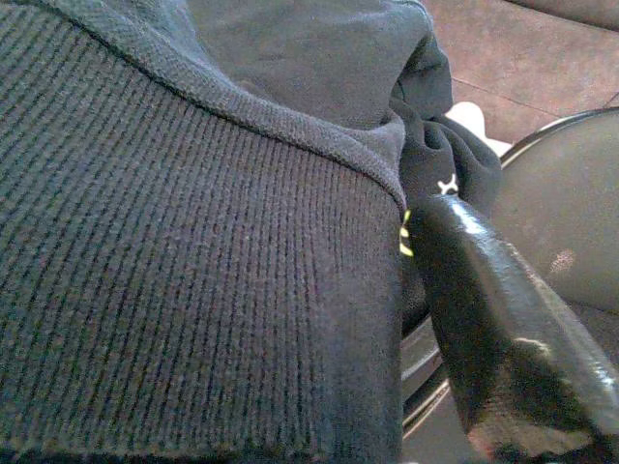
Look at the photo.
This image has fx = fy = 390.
Give me the depth of point [169, 69].
1. 130 mm
2. 75 mm
2. 75 mm
Point [586, 234] — depth?
1. 330 mm
2. 171 mm
3. 46 mm
4. 89 mm
1. 330 mm
Where along the depth axis is point [492, 271], counting from the camera?
1. 66 mm
2. 18 mm
3. 10 mm
4. 35 mm
1. 66 mm
Give me the depth of point [497, 384].
1. 60 mm
2. 39 mm
1. 60 mm
Which sits closer to the camera, point [403, 18] or point [289, 361], in this frame?
1. point [289, 361]
2. point [403, 18]
1. point [289, 361]
